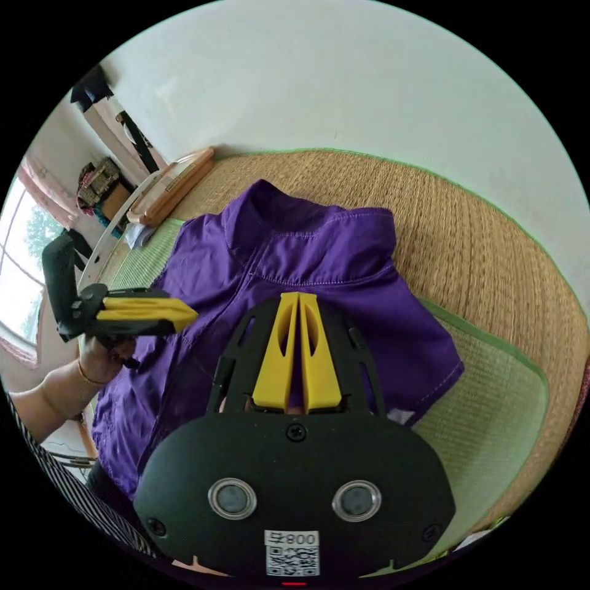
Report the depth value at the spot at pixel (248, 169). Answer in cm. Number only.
35

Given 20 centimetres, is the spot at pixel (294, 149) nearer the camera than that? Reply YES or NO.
NO

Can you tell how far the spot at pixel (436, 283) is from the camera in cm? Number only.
17

